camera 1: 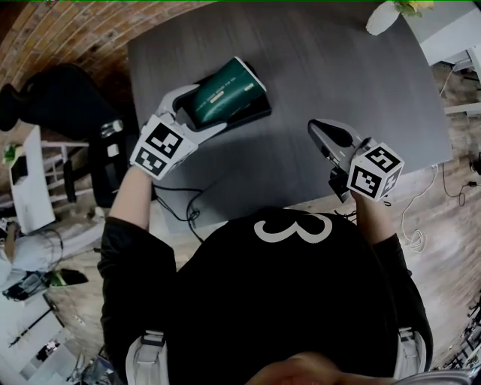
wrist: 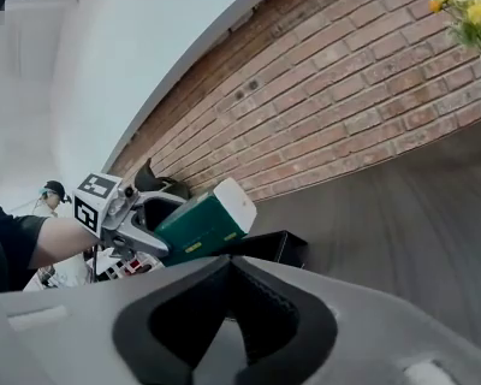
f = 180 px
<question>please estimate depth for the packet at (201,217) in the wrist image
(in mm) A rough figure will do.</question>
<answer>229</answer>
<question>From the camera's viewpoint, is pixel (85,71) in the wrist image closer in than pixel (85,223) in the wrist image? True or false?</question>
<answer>false</answer>
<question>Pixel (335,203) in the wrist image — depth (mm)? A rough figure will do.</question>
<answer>477</answer>
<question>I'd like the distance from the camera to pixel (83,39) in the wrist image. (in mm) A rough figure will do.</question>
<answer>791</answer>
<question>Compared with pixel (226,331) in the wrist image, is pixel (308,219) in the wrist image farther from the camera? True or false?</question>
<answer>true</answer>
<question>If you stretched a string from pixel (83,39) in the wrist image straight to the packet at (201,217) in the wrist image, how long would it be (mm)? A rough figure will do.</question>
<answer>1693</answer>
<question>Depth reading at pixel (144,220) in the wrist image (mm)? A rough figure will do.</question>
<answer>302</answer>
